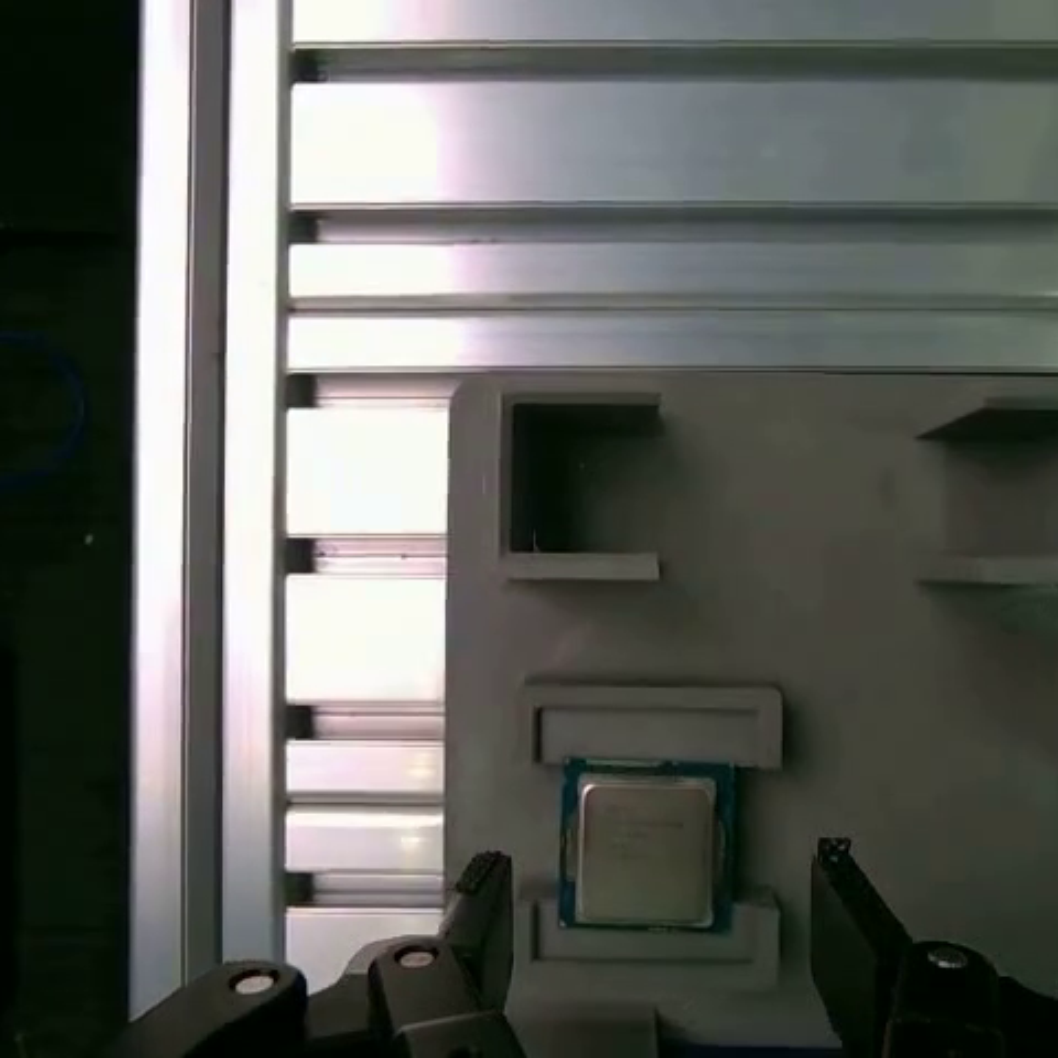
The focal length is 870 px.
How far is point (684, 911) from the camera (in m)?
0.19
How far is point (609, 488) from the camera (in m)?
0.20
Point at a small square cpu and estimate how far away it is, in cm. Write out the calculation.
Position in the image: (649, 827)
Edge pixels: (563, 842), (732, 848)
Size in the image = √((732 - 563)² + (848 - 842)²) = 169 px
True size ≈ 3.7 cm
Depth = focal length × true size / size in the image = 870 × 3.7 / 169 = 19.0 cm
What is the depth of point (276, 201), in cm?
21.1
